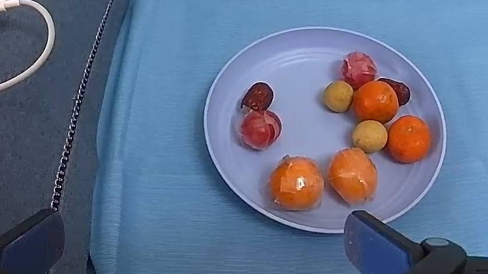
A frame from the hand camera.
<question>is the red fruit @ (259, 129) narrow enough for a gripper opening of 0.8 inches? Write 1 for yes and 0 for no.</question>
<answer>0</answer>
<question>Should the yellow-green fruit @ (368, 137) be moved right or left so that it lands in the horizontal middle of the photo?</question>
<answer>left</answer>
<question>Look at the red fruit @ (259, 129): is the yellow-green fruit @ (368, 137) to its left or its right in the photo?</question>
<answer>right</answer>
